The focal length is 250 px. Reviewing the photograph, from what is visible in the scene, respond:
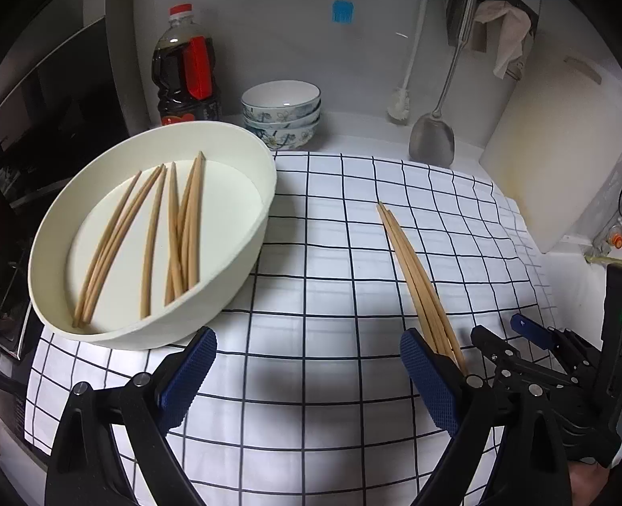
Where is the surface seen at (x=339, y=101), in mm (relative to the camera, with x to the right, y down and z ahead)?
(51, -269, 373)

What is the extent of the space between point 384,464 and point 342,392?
7.5 centimetres

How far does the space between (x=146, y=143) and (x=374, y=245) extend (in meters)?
0.328

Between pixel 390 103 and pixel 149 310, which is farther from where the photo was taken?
pixel 390 103

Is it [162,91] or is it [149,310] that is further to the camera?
[162,91]

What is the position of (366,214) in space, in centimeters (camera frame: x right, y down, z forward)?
(6.7, -4.7, 29.0)

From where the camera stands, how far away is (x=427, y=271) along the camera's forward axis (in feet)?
0.816

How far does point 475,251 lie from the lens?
27.4 centimetres

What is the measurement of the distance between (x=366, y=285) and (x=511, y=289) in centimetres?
21.4

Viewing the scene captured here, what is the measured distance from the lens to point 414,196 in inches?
12.55

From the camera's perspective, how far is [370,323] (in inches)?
8.22

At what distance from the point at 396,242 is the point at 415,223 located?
5.5cm

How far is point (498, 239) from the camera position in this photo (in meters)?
0.293

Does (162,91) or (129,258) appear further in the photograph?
(162,91)

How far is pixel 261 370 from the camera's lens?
17.5 centimetres

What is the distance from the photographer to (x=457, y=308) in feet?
0.735

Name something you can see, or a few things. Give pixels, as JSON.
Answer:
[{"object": "cream oval tray", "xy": [253, 219]}]

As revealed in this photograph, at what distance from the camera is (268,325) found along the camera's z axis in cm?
19.9
